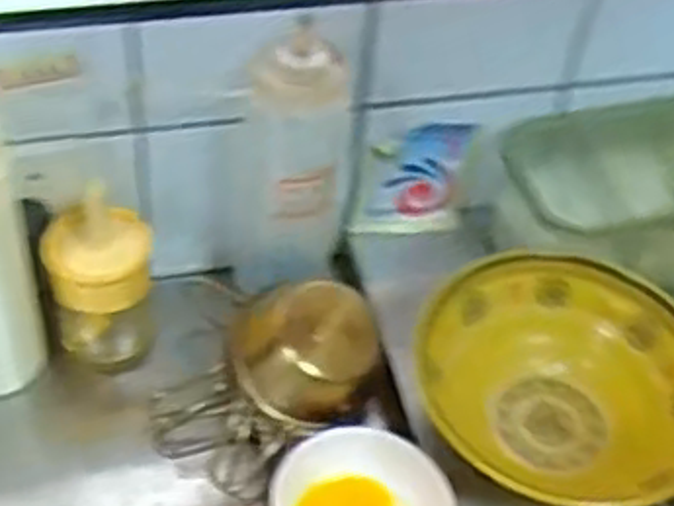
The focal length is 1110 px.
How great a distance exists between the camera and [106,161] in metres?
0.751

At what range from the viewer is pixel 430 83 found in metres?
0.764

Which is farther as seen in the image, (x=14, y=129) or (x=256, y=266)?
(x=256, y=266)

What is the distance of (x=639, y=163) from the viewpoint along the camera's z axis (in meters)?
0.823

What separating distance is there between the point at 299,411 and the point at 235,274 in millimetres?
146

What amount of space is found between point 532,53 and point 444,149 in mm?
92

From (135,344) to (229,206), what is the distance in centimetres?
11.9

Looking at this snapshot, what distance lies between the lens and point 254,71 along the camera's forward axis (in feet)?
2.200

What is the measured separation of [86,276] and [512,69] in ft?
1.053

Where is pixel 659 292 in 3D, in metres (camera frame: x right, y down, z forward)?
(0.208, 0.025, 0.727)

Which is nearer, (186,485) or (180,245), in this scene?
(186,485)

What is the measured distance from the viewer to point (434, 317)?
689 mm

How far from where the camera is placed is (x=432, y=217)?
84.6cm

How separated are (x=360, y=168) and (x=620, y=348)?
0.218 metres

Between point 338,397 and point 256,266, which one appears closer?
point 338,397

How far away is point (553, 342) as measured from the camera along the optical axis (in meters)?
0.747

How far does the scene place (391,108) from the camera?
770 millimetres

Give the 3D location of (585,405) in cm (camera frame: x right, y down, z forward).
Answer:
(16.2, 10.0, 73.4)

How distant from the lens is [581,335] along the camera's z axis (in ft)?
2.440

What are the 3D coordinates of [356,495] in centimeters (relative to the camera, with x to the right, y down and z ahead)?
(1.2, 15.4, 70.7)

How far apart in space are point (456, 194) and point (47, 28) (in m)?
0.322
